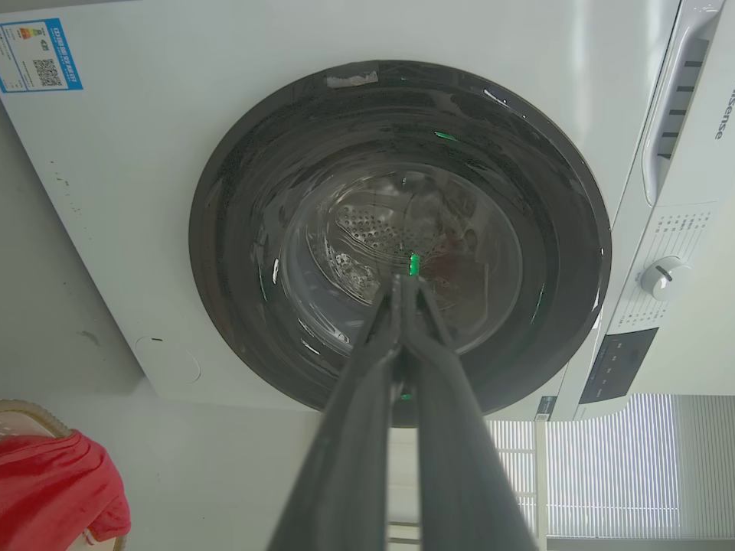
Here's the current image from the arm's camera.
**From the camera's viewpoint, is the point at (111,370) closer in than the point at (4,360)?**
No.

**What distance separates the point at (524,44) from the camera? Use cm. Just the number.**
31.5

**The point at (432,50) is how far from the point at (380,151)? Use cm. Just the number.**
10.6

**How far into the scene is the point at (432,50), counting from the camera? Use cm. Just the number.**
33.1

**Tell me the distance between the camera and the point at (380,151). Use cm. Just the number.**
38.8

